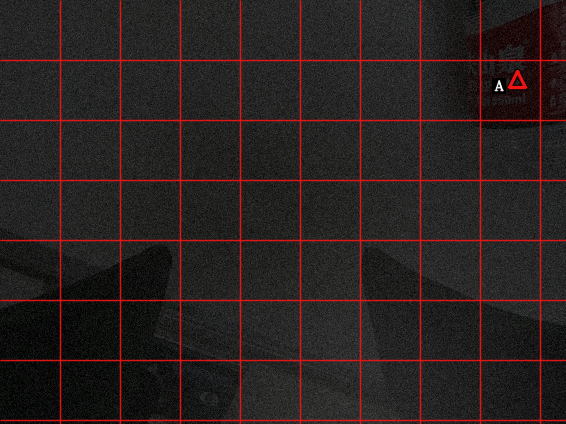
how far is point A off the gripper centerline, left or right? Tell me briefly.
From here, 124 mm to the right.

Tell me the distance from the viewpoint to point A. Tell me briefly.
About 169 mm from the camera.

